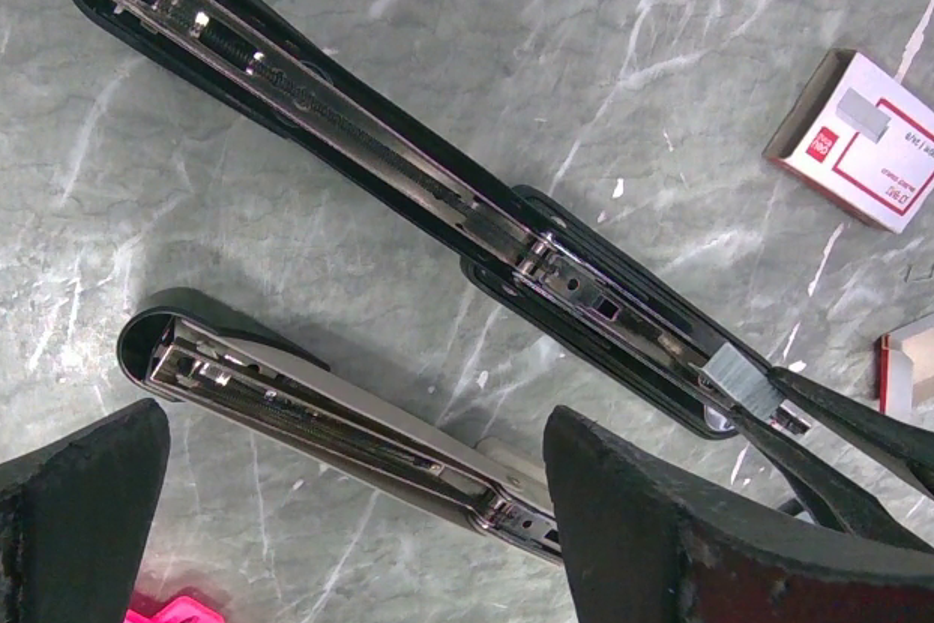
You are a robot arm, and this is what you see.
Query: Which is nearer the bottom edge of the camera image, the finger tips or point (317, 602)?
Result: Point (317, 602) is nearer the bottom of the camera image than the finger tips.
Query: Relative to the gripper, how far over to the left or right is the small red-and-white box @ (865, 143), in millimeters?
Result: I'd say 174 mm right.
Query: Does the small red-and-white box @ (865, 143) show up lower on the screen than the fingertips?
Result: No.
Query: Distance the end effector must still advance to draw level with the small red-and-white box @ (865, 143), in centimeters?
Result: Looks like 11.4 cm.
